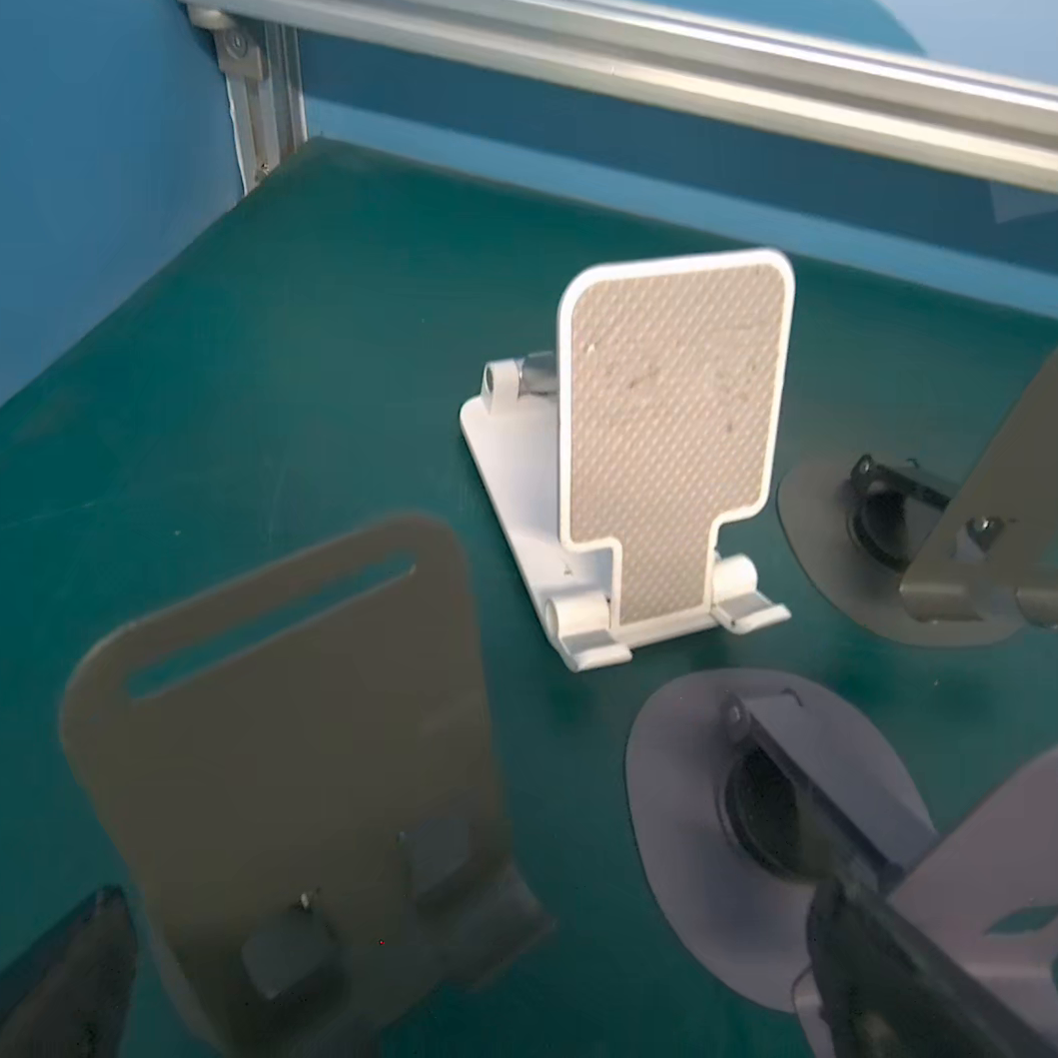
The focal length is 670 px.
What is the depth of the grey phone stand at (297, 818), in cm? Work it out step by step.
Physical span ≈ 5.8 cm
Edge pixels: (138, 885), (489, 739)
Span in the image = sqrt((489 - 138)^2 + (885 - 739)^2) = 380 px
Distance = focal length * physical span / span in the image = 670 * 5.8 / 380 = 10.2 cm
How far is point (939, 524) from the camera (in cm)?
18.5
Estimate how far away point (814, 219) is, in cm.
35.6
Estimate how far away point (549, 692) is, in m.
0.196
